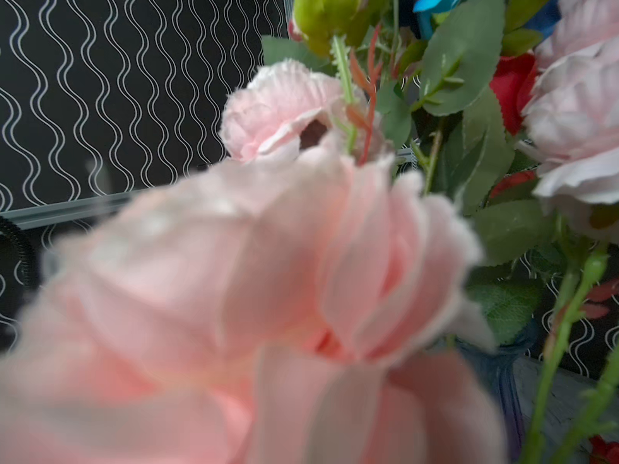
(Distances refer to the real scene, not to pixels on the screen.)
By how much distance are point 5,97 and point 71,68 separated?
3.92 inches

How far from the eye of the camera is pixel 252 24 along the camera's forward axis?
0.65 m

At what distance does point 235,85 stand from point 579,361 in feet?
2.93

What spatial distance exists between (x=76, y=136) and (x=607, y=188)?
0.64 metres

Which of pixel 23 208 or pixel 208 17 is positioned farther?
pixel 208 17

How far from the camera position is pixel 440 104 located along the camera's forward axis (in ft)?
0.35

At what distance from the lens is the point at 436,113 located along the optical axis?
10.7 centimetres

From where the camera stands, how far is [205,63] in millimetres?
580

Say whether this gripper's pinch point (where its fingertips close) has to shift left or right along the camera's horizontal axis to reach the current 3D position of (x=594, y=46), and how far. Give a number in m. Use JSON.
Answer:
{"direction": "right", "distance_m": 0.097}

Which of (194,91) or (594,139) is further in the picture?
(194,91)

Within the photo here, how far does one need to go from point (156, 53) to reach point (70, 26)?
0.13 m

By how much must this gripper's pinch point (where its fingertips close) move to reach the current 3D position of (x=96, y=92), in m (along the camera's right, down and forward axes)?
(-0.379, -0.282, 0.367)

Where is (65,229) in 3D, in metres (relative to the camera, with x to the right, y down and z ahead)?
(-0.424, -0.005, 0.458)

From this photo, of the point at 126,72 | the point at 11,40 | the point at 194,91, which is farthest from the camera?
the point at 194,91

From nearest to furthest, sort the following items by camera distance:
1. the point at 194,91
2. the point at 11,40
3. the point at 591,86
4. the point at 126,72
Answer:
the point at 591,86 → the point at 11,40 → the point at 126,72 → the point at 194,91

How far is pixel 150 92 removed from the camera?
20.36 inches

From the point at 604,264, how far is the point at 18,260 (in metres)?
0.67

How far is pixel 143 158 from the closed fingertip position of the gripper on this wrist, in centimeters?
57.2

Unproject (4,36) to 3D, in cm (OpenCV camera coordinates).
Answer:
(-45.3, -27.3, 38.5)

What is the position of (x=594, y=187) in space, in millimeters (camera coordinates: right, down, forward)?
(88, -13, 78)

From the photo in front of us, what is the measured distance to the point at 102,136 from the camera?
0.48 m

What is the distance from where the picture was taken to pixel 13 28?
389 mm

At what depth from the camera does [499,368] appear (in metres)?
0.27

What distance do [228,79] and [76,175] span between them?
368 millimetres

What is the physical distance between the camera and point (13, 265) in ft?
1.39

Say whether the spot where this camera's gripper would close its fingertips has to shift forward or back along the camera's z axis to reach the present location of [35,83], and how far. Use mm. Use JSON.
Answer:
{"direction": "forward", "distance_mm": 317}

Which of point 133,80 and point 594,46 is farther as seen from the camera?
point 133,80
